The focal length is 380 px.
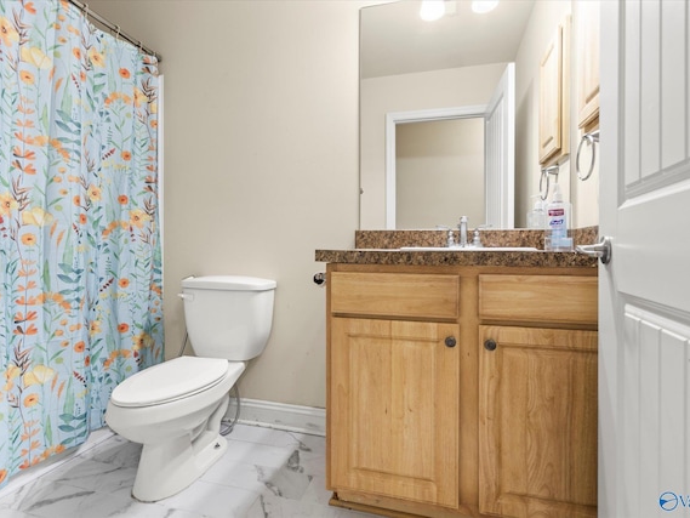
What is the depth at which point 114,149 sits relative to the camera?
5.72 ft

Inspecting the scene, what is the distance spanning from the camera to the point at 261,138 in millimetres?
1876

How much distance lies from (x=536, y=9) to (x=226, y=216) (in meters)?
1.67

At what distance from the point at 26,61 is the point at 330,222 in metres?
1.27

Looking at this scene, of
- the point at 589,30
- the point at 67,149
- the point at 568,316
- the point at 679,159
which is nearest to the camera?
the point at 679,159

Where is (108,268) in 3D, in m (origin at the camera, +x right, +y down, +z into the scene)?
(-1.09, 0.04, 1.72)

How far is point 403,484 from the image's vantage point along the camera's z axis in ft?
3.68

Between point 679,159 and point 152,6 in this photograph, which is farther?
point 152,6

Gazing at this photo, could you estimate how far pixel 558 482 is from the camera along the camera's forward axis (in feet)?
3.29

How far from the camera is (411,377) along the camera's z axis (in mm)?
1106

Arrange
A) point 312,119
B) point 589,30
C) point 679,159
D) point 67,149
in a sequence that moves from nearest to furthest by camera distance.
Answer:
point 679,159 < point 589,30 < point 67,149 < point 312,119

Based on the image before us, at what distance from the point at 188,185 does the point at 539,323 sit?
1767mm

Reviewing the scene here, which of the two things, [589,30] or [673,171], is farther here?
[589,30]

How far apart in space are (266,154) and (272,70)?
40 centimetres

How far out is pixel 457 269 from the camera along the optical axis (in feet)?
3.55

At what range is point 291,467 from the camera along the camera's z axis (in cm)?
154

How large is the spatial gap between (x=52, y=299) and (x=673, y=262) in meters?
1.85

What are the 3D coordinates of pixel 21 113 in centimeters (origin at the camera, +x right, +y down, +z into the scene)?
(-114, -51, 132)

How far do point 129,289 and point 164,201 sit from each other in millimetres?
511

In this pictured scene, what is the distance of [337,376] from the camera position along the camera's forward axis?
46.2 inches

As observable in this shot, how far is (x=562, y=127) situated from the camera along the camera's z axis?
143cm

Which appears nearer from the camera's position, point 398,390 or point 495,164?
point 398,390

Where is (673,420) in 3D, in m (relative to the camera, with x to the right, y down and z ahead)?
(0.49, 0.24, 0.57)
